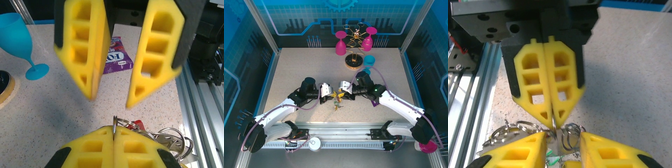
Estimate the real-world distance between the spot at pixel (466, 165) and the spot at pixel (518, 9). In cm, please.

approx. 27.9 centimeters

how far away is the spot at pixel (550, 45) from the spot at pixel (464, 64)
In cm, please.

approx. 33.7 centimeters

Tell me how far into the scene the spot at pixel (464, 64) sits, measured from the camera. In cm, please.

approx. 34.7 centimeters

